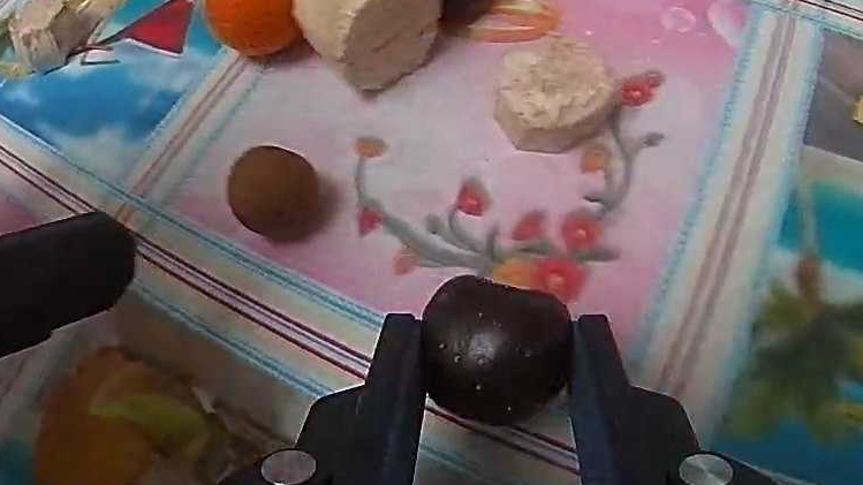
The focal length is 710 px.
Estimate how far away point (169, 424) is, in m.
0.137
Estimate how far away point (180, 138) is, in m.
0.186
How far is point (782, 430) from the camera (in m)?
0.126
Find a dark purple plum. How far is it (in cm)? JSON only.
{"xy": [497, 348], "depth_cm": 10.8}
